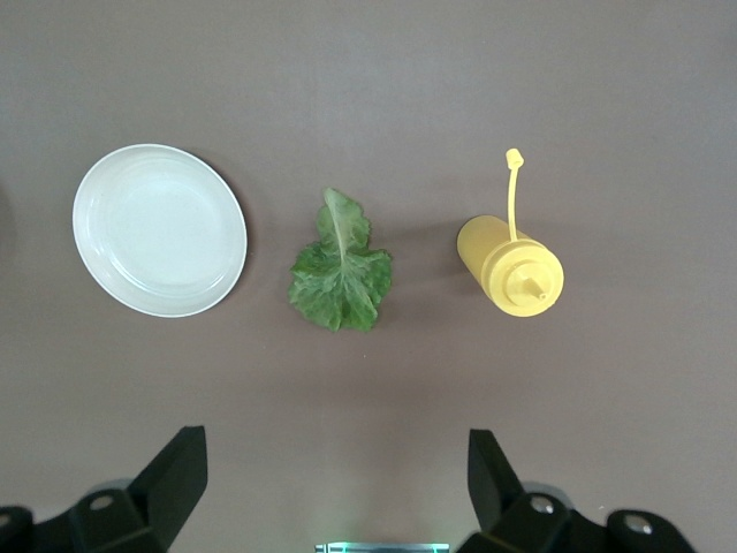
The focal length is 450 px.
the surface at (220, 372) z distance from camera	58 centimetres.
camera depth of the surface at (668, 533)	9 centimetres.
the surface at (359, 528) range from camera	65 centimetres.
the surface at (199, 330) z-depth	56 centimetres.
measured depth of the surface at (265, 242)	53 centimetres.
